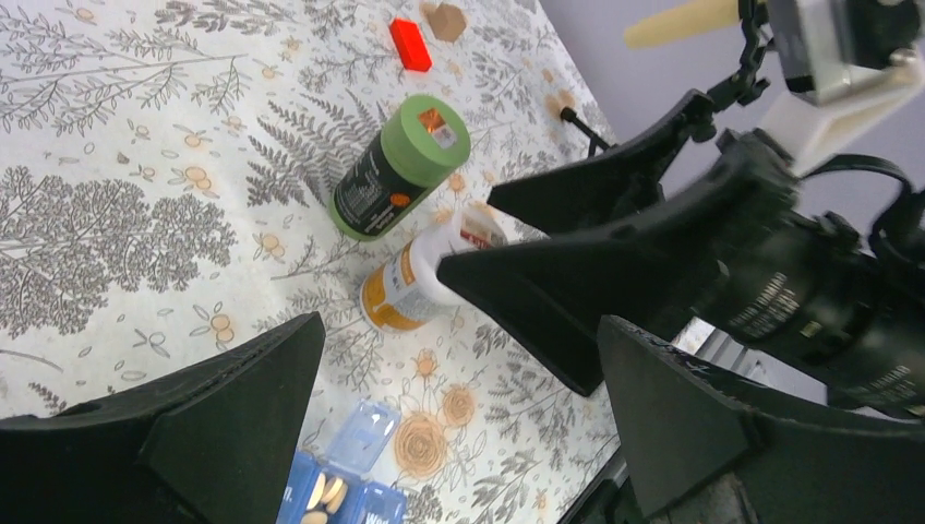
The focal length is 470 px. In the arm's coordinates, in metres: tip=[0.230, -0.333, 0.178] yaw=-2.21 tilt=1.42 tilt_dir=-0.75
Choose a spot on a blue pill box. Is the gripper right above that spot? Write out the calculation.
Blue pill box: at (374, 504)
Spot straight below the gripper: (288, 415)
Gap right in the image ≈ 0.049 m
Gap up in the image ≈ -0.046 m
Image right, in the arm's axes = (cos(yaw), sin(yaw)) = (cos(-2.21), sin(-2.21)) = (-0.597, -0.803)
Image up, in the arm's axes = (-sin(yaw), cos(yaw)) = (0.803, -0.597)
Move = gap right × image right + gap up × image up = 0.049 × (-0.597, -0.803) + (-0.046) × (0.803, -0.597) = (-0.066, -0.012) m
Goal = tip + move = (0.230, -0.333) + (-0.066, -0.012) = (0.164, -0.345) m
Length of the move = √((-0.066)² + (-0.012)²) = 0.067 m
Lined up (within 0.02 m)? 0.067 ≥ 0.02, so no
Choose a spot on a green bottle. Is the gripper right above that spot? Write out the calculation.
Green bottle: at (416, 152)
Spot straight below the gripper: (288, 415)
Gap right in the image ≈ 0.013 m
Gap up in the image ≈ 0.125 m
Image right, in the arm's axes = (cos(yaw), sin(yaw)) = (cos(-2.21), sin(-2.21)) = (-0.597, -0.803)
Image up, in the arm's axes = (-sin(yaw), cos(yaw)) = (0.803, -0.597)
Move = gap right × image right + gap up × image up = 0.013 × (-0.597, -0.803) + 0.125 × (0.803, -0.597) = (0.093, -0.085) m
Goal = tip + move = (0.230, -0.333) + (0.093, -0.085) = (0.323, -0.418) m
Length of the move = √(0.093² + (-0.085)²) = 0.126 m
Lined up (within 0.02 m)? 0.126 ≥ 0.02, so no
